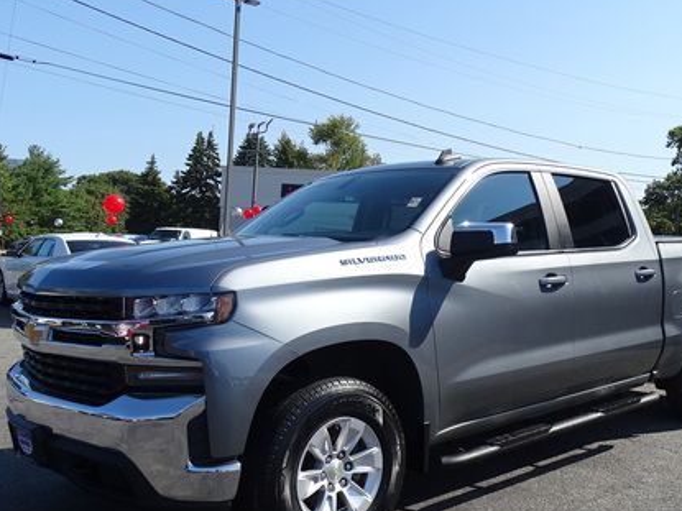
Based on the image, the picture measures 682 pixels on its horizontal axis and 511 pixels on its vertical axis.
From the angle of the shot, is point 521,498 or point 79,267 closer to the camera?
point 79,267

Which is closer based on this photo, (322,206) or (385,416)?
(385,416)

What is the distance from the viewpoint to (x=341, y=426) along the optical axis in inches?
138

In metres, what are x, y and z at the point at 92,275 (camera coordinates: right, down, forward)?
(-1.10, 0.09, 3.45)

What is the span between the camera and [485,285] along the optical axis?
4.05 meters

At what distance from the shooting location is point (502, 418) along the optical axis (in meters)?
4.19

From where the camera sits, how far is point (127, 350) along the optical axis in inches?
126

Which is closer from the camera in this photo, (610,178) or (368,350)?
(368,350)

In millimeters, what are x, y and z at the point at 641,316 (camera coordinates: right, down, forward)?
(2086, 421, 5134)

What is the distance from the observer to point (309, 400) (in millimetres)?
3344

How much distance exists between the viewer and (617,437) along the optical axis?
566 centimetres

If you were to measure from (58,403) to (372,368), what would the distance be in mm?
1460

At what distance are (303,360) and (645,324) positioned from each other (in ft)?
9.28

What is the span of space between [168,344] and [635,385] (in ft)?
11.5

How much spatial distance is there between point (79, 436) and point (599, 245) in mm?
3391

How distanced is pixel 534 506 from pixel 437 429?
0.86m

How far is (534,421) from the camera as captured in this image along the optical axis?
4.63 m

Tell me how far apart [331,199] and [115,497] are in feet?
7.23

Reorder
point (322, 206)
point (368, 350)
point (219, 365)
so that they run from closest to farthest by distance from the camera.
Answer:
point (219, 365) → point (368, 350) → point (322, 206)

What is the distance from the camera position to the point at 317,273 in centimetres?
348

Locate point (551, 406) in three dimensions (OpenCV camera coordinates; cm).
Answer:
(127, 92, 450)

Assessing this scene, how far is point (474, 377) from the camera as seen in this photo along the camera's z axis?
397cm

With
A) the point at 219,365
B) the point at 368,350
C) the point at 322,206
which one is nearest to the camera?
the point at 219,365
